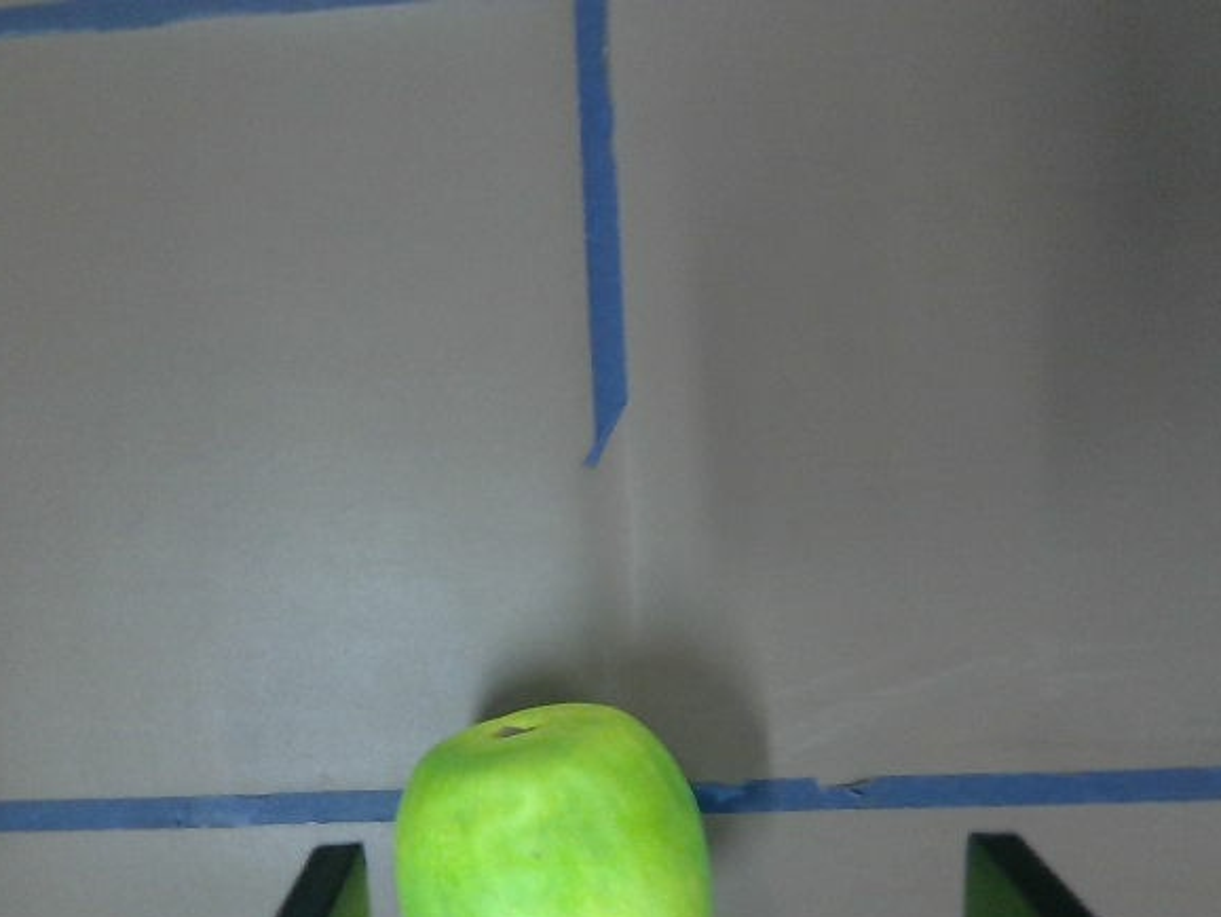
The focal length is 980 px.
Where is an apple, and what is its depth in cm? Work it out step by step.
Position in the image: (552, 856)
Endpoints: (396, 858), (708, 858)
Size in the image = 708 - 396 = 312 px
Real size ≈ 7.9 cm
Depth = focal length × real size / size in the image = 980 × 7.9 / 312 = 24.8 cm
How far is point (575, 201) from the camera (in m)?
0.274
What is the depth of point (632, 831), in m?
0.238
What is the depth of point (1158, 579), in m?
0.274
